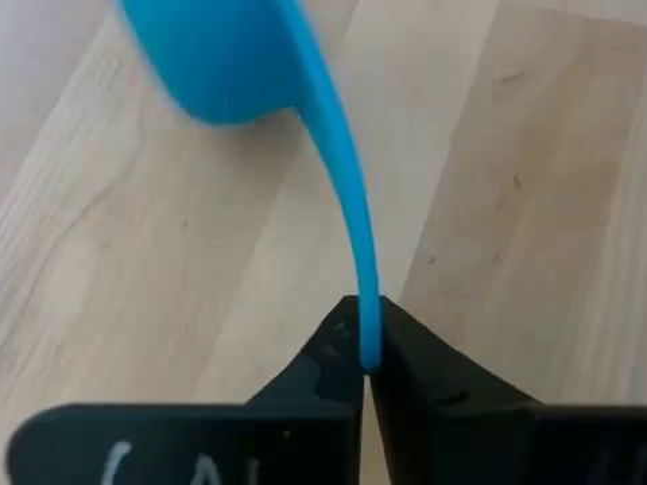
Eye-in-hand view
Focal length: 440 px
the surface at [295, 278] distance to camera (centimetres): 12.9
the surface at [16, 55]/the surface at [627, 306] closer to camera: surface at [627, 306]
direct distance the surface at [295, 278]–the surface at [298, 121] (centimetres): 5.1
the surface at [65, 247] depth (from camera) (centimetres): 14.2
